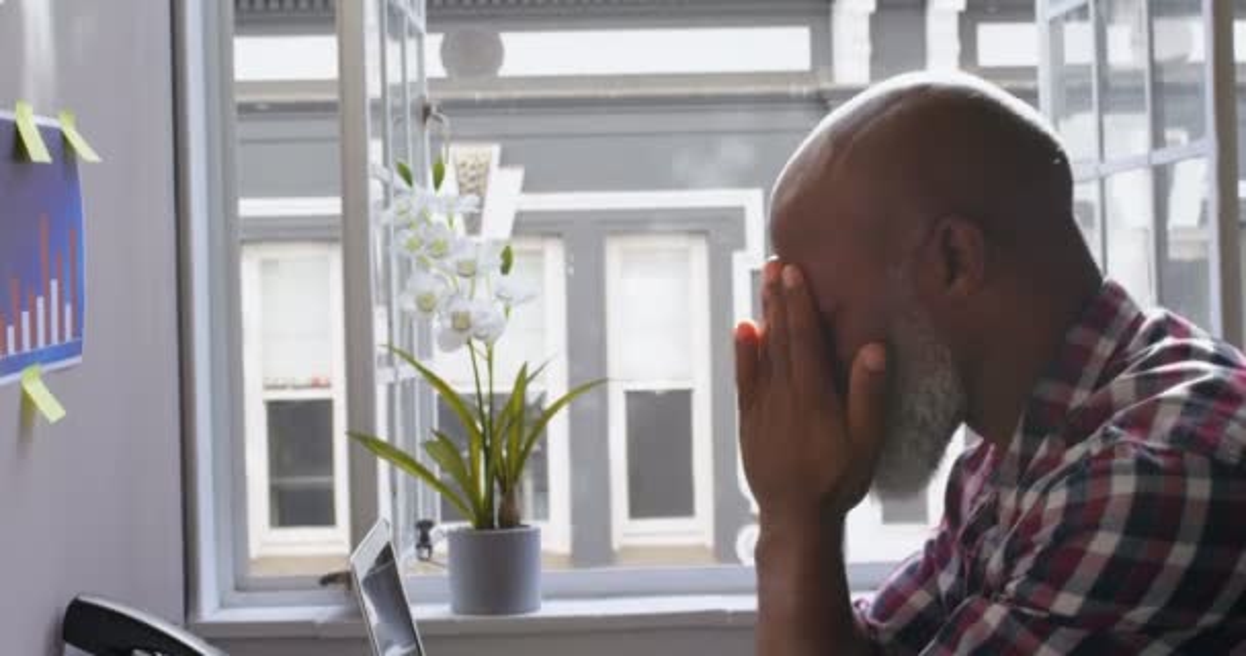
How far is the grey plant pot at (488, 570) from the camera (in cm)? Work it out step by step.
Opposite edges: (447, 570), (541, 570)
Actual span ≈ 13.7 cm
Span in the image = 541 - 447 = 94 px
Focal length ≈ 1600 px
Distance = focal length * actual span / span in the image = 1600 * 13.7 / 94 = 233.2 cm
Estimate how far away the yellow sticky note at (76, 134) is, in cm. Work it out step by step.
Opposite edges: (60, 111), (92, 163)
Actual span ≈ 6.6 cm
Span in the image = sqrt((92 - 60)^2 + (163 - 111)^2) = 61 px
Distance = focal length * actual span / span in the image = 1600 * 6.6 / 61 = 173.1 cm
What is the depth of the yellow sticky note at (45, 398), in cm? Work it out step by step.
Opposite edges: (25, 369), (56, 422)
Actual span ≈ 6.2 cm
Span in the image = sqrt((56 - 25)^2 + (422 - 369)^2) = 61 px
Distance = focal length * actual span / span in the image = 1600 * 6.2 / 61 = 162.6 cm
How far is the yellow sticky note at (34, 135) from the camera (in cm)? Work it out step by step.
Opposite edges: (17, 101), (41, 163)
Actual span ≈ 6.5 cm
Span in the image = sqrt((41 - 17)^2 + (163 - 101)^2) = 66 px
Distance = focal length * actual span / span in the image = 1600 * 6.5 / 66 = 157.6 cm
